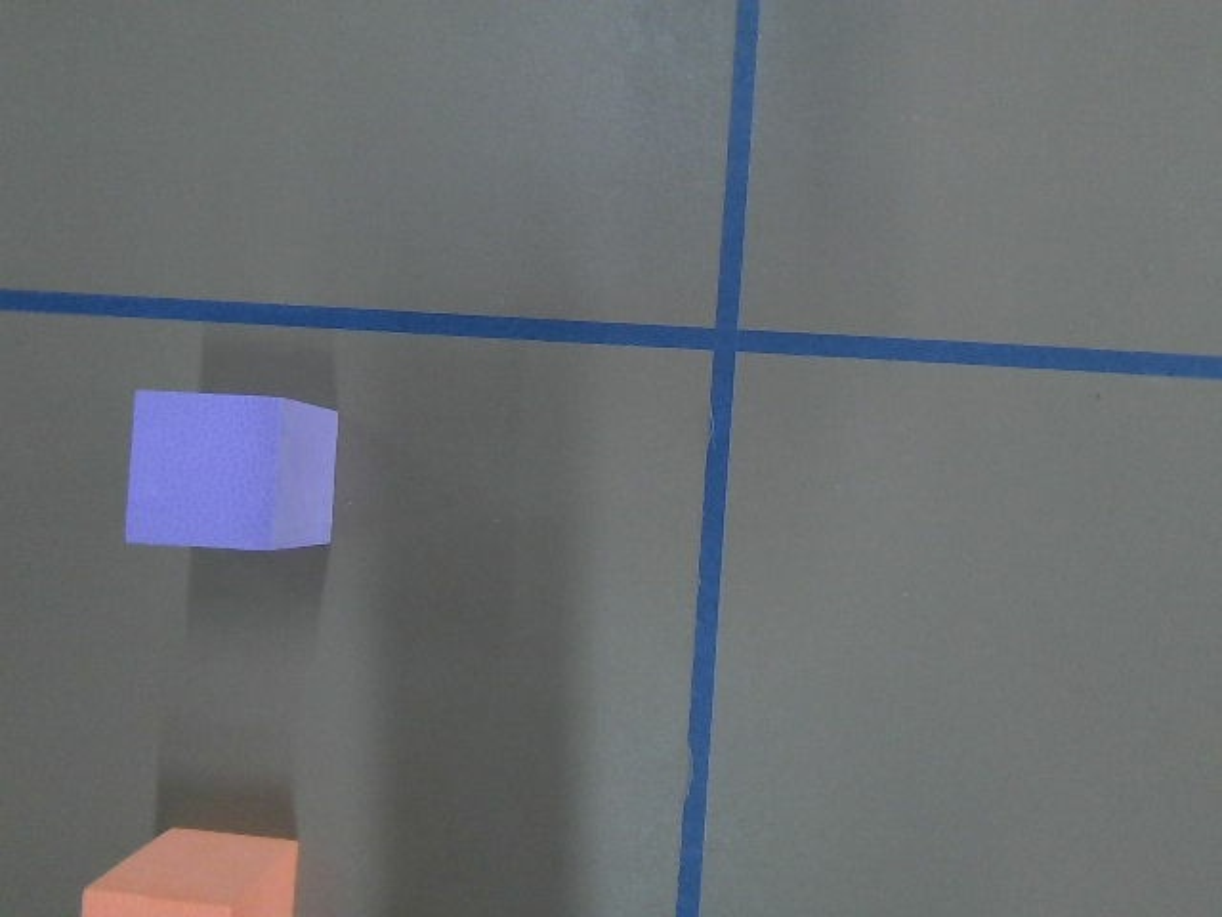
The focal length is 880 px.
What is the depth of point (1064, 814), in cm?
38.5
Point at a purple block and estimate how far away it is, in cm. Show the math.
Pixel: (230, 470)
Edges: (227, 548), (236, 393)
Apparent size = sqrt((236 - 227)^2 + (548 - 393)^2) = 155 px
Real size ≈ 6.1 cm
Depth = focal length * real size / apparent size = 880 * 6.1 / 155 = 34.6 cm
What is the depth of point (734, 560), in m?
0.396
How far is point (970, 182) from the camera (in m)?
0.394
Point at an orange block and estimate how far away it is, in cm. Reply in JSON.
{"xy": [191, 872], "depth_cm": 36.5}
